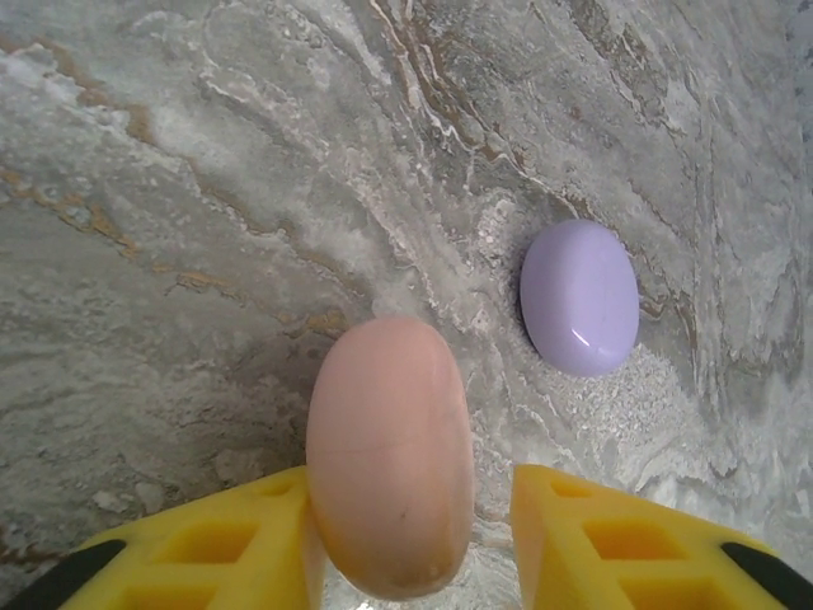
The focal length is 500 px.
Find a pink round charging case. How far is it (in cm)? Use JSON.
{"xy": [391, 458], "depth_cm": 7.2}
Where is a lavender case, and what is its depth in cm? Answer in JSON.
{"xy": [579, 298], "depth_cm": 14.3}
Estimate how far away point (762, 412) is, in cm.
31.1
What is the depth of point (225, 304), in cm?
9.3
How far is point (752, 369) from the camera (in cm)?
30.7
